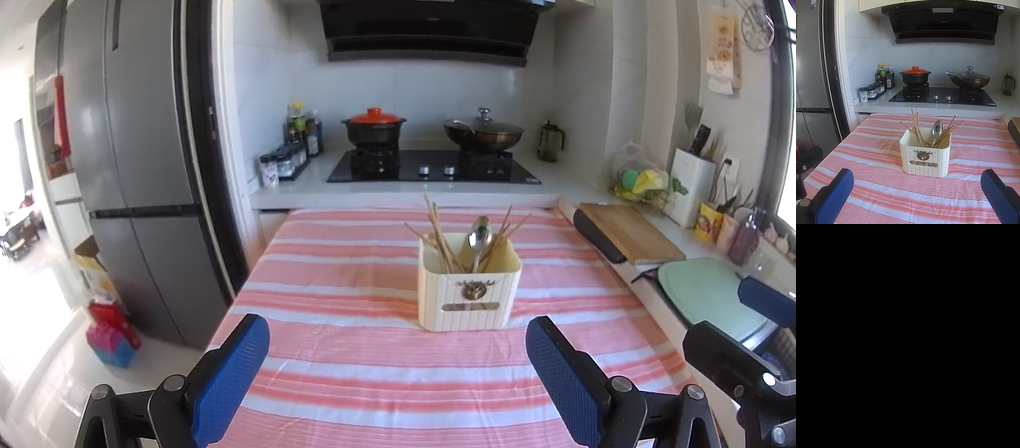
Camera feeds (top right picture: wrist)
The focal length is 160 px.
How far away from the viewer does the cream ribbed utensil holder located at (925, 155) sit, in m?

The depth is 0.474 m.

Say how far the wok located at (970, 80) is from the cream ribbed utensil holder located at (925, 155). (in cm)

Best guess: 72.2 cm.

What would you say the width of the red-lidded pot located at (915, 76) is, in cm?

20.2 cm

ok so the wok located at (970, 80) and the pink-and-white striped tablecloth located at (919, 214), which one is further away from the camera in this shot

The wok, by depth.

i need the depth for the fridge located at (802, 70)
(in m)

It's roughly 0.965 m from the lens.

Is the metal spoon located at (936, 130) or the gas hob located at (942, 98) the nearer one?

It looks like the metal spoon is nearer.

